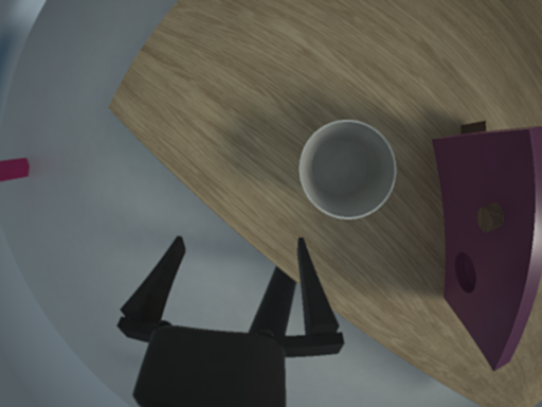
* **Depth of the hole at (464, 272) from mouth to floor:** 1.4cm
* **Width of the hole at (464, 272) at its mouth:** 4.4cm
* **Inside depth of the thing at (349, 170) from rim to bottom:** 6.4cm
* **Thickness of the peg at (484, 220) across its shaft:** 1.8cm
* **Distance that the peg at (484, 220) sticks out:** 1.4cm
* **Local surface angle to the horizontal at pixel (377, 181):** 84 deg
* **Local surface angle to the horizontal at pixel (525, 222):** 90 deg
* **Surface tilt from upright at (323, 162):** 90 deg
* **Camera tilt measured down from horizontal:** 74 deg
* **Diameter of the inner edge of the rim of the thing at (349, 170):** 6.6cm
